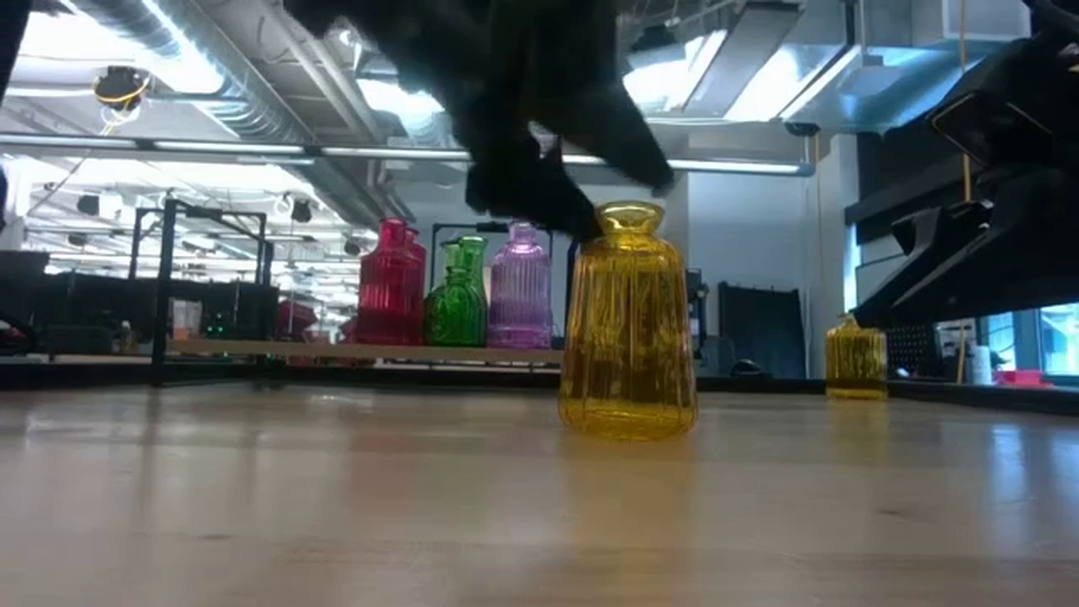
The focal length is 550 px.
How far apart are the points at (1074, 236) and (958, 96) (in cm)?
8.6
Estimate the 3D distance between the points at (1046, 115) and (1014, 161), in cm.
3.5
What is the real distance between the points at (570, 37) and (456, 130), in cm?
9.8
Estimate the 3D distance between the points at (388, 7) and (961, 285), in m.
0.29
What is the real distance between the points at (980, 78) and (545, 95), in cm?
20.6
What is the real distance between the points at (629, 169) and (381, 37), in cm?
14.7
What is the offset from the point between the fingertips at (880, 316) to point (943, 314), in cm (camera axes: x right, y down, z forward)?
1.3, -0.1, -2.4
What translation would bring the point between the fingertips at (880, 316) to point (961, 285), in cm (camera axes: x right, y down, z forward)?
1.9, -1.4, -2.8
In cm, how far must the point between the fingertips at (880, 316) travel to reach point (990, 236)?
5.5
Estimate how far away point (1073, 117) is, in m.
0.24
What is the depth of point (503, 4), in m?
0.20
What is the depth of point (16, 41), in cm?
38.8
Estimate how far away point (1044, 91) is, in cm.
24.2
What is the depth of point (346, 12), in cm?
28.7
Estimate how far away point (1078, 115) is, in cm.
24.2
